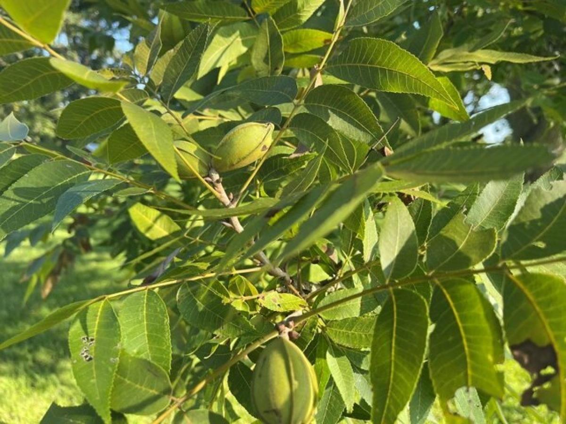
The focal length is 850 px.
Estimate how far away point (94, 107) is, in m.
0.710
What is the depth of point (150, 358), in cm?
67.8
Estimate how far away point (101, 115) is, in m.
0.722
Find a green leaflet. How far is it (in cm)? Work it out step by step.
Position in the image: (467, 163)
Edges: (386, 169), (552, 156)
Size in the image = sqrt((552 - 386)^2 + (169 - 156)^2) = 167 px
True size: about 10.0 cm
Depth = focal length * true size / size in the image = 850 * 10.0 / 167 = 50.9 cm
